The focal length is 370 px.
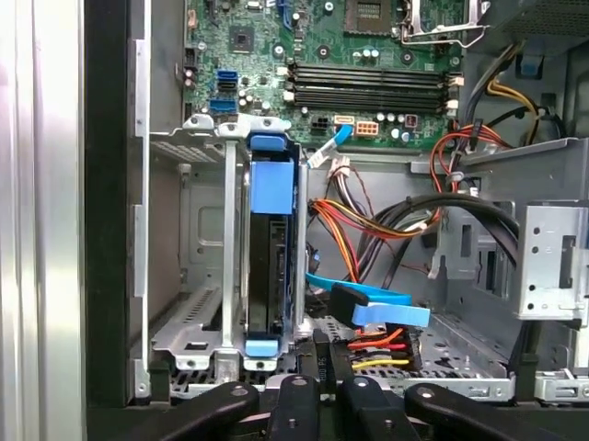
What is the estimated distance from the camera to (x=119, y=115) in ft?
0.533

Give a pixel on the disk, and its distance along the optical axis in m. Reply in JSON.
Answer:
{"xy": [269, 265], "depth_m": 0.192}

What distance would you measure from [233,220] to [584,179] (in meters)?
0.188

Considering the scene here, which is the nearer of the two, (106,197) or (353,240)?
(106,197)

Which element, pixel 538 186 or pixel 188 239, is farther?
pixel 188 239

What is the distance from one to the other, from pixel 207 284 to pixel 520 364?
0.817 feet

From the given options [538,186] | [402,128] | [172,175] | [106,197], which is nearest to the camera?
[106,197]

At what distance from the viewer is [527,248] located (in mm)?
189

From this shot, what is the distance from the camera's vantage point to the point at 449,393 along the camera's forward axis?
10.7cm

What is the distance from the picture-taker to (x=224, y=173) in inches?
13.18

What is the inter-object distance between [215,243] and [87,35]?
0.681 ft

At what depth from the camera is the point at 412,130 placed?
1.073ft

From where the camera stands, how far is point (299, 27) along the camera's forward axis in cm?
31.7

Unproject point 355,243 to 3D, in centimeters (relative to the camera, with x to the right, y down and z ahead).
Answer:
(5.4, 1.6, 31.9)

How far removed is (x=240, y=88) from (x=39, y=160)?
0.197 m

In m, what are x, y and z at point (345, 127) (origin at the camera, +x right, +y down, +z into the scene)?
(0.040, -0.077, 0.285)

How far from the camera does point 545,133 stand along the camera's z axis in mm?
340

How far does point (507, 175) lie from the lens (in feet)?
0.842
